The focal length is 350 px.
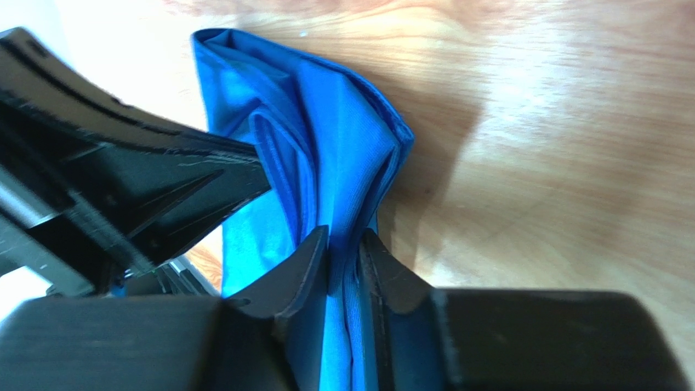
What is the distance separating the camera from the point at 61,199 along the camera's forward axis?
126mm

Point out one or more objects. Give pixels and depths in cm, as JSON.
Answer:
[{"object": "napkin", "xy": [342, 139], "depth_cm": 13.3}]

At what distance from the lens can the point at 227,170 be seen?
16.8 cm

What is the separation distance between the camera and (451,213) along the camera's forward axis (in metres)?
0.132

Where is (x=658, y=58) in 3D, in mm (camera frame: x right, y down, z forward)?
(70, -31, 80)

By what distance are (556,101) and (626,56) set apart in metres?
0.018

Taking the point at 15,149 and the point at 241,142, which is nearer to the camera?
the point at 15,149

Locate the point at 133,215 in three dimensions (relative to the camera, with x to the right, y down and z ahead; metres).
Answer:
(-0.095, 0.009, 0.155)

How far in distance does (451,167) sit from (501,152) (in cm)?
1.9

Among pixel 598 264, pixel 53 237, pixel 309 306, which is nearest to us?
pixel 309 306

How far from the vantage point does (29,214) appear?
118mm

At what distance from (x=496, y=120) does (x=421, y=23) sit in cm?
4.1

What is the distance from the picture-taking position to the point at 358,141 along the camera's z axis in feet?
0.413

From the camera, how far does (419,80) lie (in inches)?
4.92

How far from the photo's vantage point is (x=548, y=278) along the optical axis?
0.114 meters

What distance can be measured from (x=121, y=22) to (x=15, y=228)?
0.963ft

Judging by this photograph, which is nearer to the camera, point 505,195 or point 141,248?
point 505,195

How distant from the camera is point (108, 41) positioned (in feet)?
1.235
